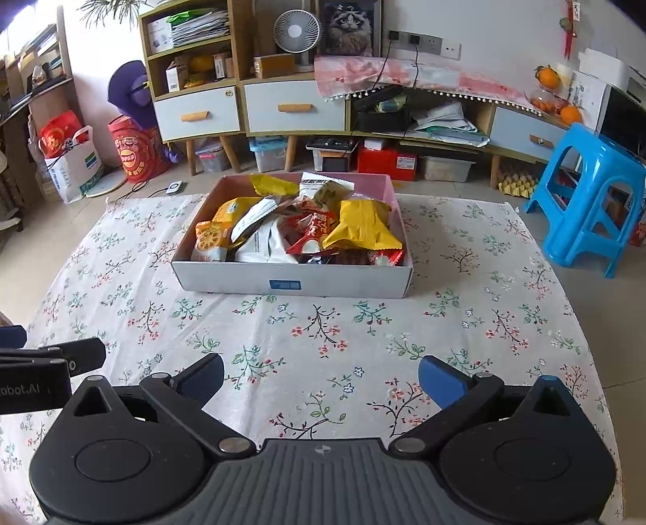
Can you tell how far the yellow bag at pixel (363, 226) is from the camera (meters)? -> 0.281 meters
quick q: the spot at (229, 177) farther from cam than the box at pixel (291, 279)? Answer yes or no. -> Yes
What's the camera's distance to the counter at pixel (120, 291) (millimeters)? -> 333 millimeters
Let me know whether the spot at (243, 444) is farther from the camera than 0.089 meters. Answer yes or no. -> No
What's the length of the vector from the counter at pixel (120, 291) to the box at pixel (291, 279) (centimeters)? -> 24.2 centimeters
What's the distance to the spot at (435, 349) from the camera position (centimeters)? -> 27.3 centimeters
